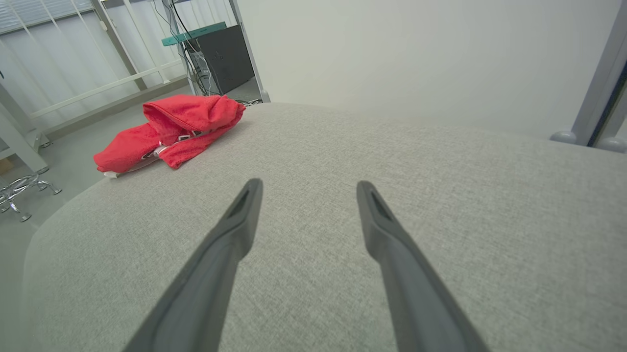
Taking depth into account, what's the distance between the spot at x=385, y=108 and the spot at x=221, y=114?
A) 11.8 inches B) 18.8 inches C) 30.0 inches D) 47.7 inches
B
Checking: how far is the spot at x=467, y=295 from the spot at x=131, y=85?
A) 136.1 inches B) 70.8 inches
A
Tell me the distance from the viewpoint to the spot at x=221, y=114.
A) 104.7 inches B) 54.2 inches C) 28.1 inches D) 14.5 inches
D
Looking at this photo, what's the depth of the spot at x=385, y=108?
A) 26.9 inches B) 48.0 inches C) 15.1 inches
A
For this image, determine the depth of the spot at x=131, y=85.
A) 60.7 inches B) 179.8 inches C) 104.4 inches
C
